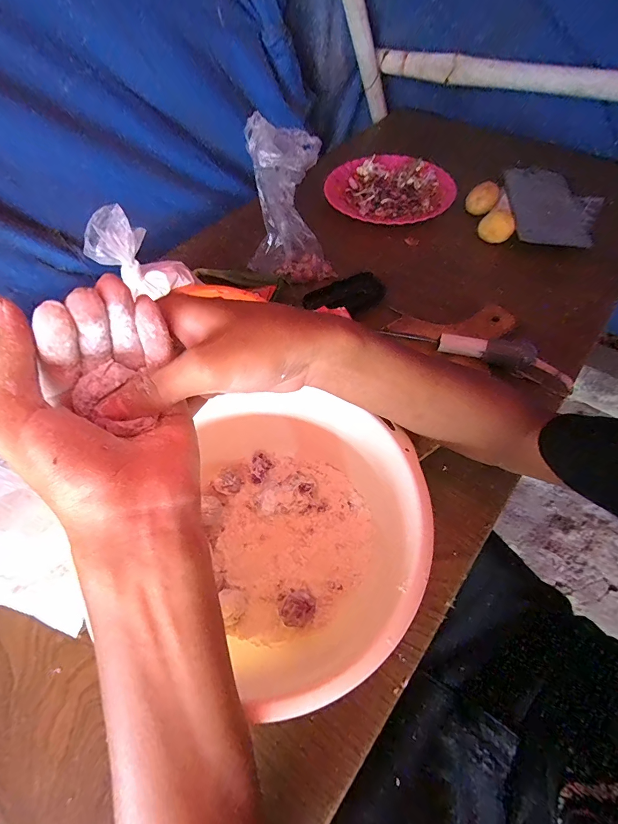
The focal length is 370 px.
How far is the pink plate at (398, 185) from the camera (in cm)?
64.4
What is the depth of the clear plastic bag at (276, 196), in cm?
47.7
